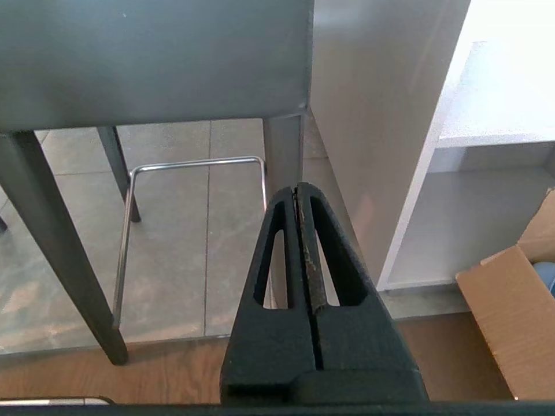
- Of point (167,379) and the cardboard box @ (531,300), which lies nearer to the camera?
a. the cardboard box @ (531,300)
b. point (167,379)
- a. the cardboard box @ (531,300)
- How much distance separates the camera from the white side panel @ (375,115)?
a. 38in
b. 26in
c. 18in
- b. 26in
- What's the camera depth reading for point (168,54)?
a. 14in
b. 40in
c. 67in
d. 23in
- a. 14in
